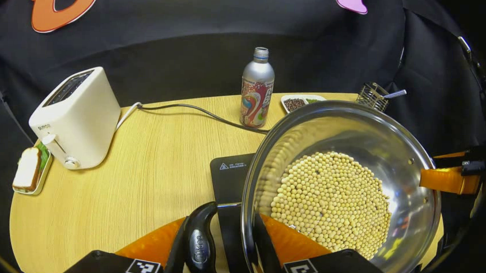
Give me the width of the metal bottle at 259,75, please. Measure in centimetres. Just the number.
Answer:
5.4
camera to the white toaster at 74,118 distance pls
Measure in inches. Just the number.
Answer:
8.0
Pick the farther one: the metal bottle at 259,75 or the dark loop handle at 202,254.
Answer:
metal bottle
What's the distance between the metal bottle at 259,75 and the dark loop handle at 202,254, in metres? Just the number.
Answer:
0.288
